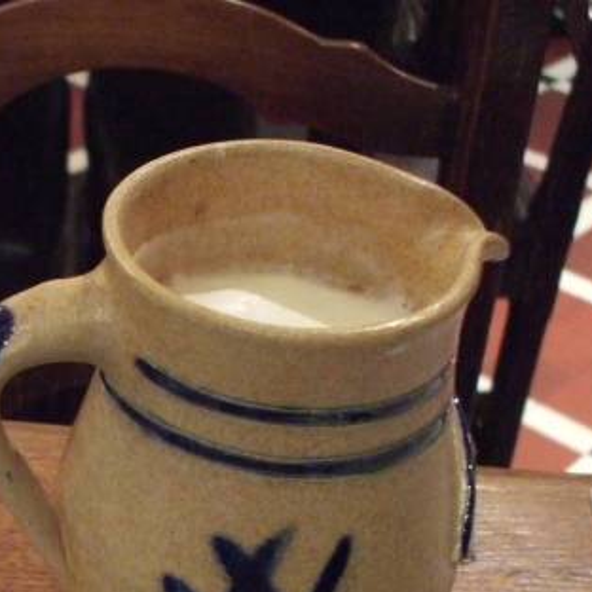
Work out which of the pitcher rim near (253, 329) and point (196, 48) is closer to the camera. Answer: The pitcher rim near (253, 329).
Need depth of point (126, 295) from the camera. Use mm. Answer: About 429 millimetres.
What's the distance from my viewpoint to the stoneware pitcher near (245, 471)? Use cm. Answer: About 42.7 centimetres.
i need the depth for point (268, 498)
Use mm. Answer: About 428 millimetres.
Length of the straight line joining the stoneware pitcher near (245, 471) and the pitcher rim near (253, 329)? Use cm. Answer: About 3.3 centimetres.
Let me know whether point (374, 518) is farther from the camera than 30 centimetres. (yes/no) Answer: Yes.
